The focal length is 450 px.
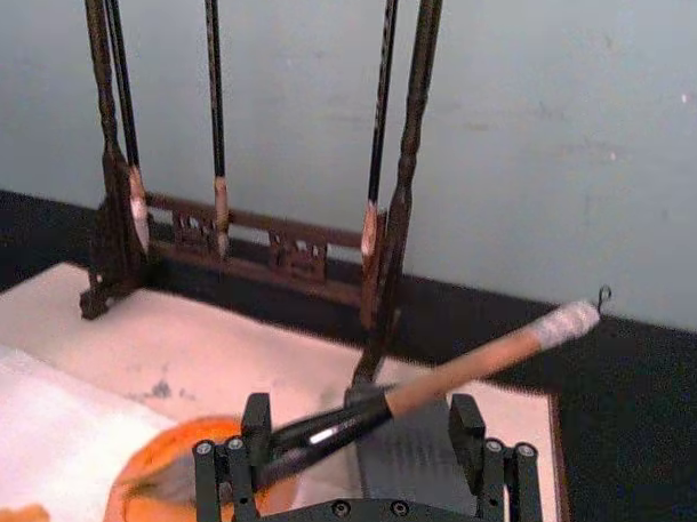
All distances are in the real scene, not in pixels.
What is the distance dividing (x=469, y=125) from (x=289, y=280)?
0.228 metres

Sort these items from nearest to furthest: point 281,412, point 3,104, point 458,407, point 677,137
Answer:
point 458,407 < point 281,412 < point 677,137 < point 3,104

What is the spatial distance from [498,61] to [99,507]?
44.5 centimetres

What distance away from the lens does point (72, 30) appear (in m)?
0.531

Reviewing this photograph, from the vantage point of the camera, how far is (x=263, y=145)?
0.513 meters

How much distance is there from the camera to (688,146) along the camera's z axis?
38.2 centimetres

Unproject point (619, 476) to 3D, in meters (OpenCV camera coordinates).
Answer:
(0.172, 0.137, 0.284)

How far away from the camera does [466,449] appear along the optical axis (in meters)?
0.144

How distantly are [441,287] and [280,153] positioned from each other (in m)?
0.234

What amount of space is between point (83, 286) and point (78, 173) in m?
0.260

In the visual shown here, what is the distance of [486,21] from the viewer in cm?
39.1

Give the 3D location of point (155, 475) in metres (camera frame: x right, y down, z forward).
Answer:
(-0.106, 0.118, 0.242)

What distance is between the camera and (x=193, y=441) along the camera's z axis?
0.264m

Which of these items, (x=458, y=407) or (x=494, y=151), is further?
(x=494, y=151)

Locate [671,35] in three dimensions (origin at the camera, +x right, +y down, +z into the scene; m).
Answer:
(0.252, -0.176, 0.356)

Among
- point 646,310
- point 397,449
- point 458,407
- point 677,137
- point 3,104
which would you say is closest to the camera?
point 458,407

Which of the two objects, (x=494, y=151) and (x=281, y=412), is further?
(x=494, y=151)

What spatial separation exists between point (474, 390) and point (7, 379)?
1.145ft

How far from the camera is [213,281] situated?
46.6 cm

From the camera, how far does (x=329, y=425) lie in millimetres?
224

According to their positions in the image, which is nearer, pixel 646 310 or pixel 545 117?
pixel 545 117

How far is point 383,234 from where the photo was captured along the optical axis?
0.320 m

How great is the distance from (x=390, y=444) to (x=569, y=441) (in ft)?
0.492
